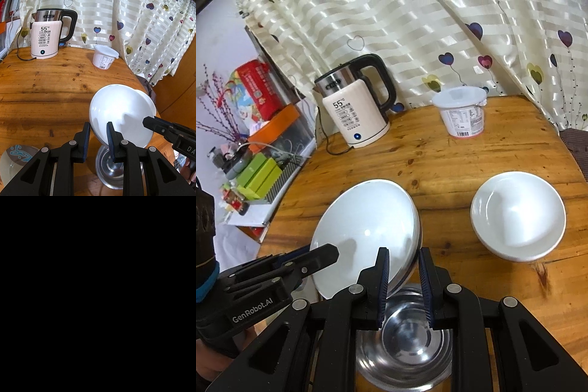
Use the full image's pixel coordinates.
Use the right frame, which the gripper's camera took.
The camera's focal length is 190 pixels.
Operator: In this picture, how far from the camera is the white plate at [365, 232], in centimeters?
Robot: The depth is 18.0 centimeters.
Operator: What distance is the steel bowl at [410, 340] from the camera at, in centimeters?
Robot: The camera is 16.5 centimeters from the steel bowl at [410, 340].
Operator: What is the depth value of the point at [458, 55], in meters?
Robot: Looks like 0.418 meters.
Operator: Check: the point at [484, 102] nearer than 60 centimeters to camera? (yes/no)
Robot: Yes.
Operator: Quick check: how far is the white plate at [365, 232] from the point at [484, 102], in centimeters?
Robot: Looks like 31.6 centimeters.
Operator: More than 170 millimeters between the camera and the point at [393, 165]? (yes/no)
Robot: Yes.
